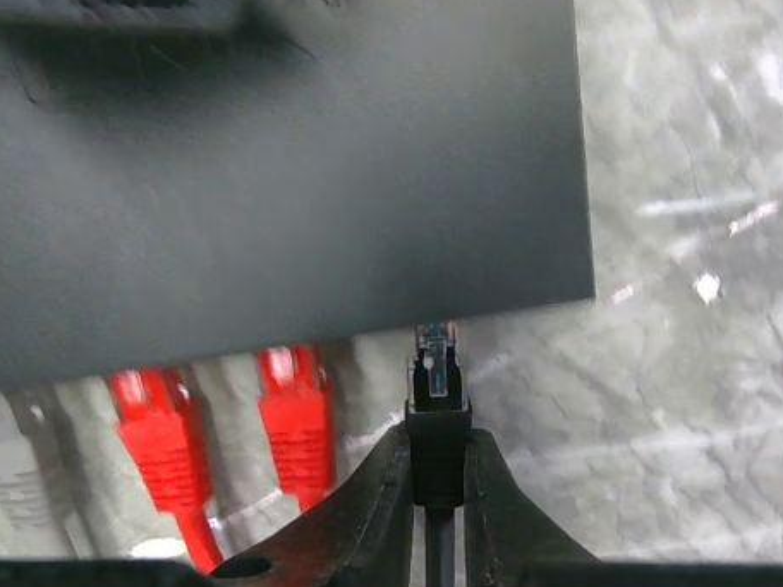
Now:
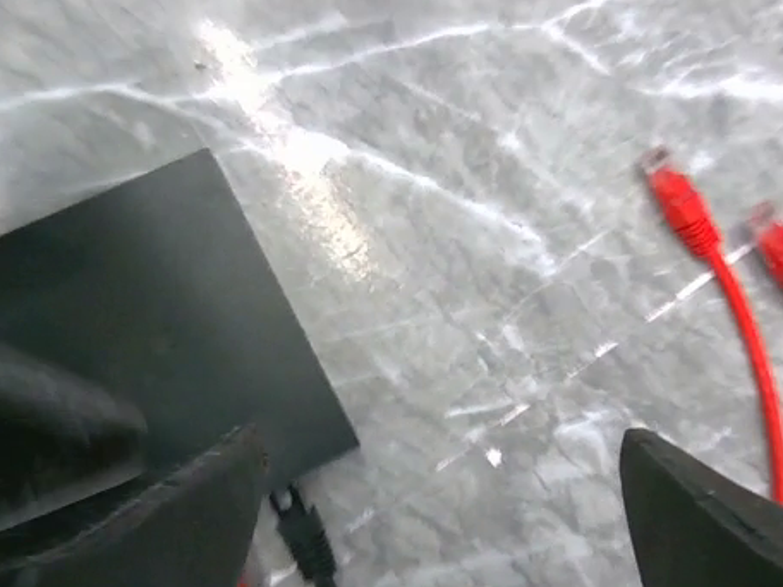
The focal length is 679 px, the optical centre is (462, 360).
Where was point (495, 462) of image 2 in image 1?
[708, 296]
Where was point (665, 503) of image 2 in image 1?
on the gripper
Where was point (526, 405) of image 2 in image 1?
[775, 205]
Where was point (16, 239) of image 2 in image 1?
out of view
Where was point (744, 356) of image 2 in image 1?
out of view
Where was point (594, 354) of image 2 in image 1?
out of view
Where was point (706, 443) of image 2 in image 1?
out of view
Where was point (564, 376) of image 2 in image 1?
out of view
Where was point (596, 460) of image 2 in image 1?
out of view
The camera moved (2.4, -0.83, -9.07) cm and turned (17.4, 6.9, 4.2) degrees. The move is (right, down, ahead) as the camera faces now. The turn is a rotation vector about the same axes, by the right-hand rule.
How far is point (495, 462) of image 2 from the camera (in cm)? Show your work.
Match in image 1: (708, 296)
Lens distortion: small
Without the rotation = (708, 296) rotated by (-17.4, -6.9, -4.2) degrees = (624, 488)
Shift in x = 624 - 495 = 129 px
Pixels from centre = 624 - 462 = 162 px
Depth = (focal length * move right - pixels from centre * move ahead) / shift = (679 * 2.4 - 162 * (-9.07)) / 129 = (1629.6 - (-1469.34)) / 129 = 3098.94 / 129 = 24.0 cm
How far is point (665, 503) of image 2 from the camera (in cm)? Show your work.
Match in image 1: it moves with the camera, so can't triangulate
Depth by eye ~ 11.8 cm
